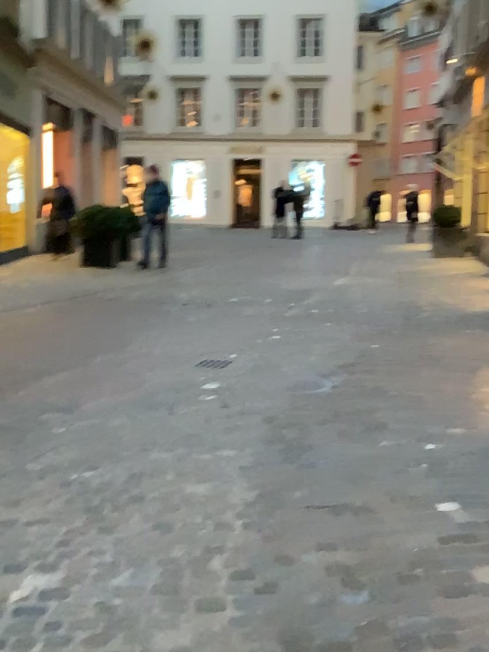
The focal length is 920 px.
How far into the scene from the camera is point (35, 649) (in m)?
2.57

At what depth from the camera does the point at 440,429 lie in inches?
183

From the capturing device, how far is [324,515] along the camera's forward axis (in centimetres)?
351

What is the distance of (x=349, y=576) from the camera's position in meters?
2.96

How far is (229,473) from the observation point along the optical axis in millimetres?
4075

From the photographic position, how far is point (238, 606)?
2.78 m

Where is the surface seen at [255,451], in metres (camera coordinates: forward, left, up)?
(4.40, -0.05, -0.59)

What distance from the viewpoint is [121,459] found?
14.1 ft

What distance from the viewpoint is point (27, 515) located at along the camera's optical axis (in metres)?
3.60

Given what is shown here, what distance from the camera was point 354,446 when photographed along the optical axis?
14.5 feet
